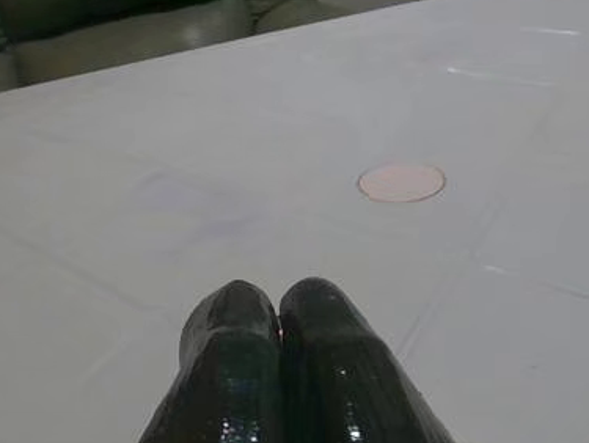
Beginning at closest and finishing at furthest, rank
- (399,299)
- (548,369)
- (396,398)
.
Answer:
1. (396,398)
2. (548,369)
3. (399,299)

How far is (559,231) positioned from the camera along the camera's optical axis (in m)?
0.320

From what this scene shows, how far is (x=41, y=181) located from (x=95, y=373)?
0.245 m

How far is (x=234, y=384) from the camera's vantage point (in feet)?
0.223

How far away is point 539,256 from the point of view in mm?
305

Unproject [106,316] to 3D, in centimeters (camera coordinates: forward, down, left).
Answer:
(30.5, 4.6, 9.3)

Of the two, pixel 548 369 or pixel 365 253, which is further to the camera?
pixel 365 253

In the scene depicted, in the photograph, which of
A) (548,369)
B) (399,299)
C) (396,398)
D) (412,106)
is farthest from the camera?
(412,106)

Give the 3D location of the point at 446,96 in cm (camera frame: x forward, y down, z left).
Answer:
(49.3, -9.0, -10.9)

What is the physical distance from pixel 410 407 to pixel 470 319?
0.214 m

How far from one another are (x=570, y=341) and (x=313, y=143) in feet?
0.789

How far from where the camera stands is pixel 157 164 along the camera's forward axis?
1.512ft

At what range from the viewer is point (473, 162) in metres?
0.394

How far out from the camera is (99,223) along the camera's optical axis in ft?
1.283

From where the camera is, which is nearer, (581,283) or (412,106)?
(581,283)

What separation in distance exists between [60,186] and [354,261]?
24.3 cm

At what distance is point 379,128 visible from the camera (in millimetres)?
459

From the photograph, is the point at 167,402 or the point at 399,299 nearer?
the point at 167,402

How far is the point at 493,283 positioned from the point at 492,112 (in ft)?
0.642

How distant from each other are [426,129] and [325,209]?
0.379ft

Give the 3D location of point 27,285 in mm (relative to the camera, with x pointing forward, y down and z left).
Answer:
(339, 35, 148)

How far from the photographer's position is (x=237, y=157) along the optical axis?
1.479 feet

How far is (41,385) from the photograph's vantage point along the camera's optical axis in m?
0.264
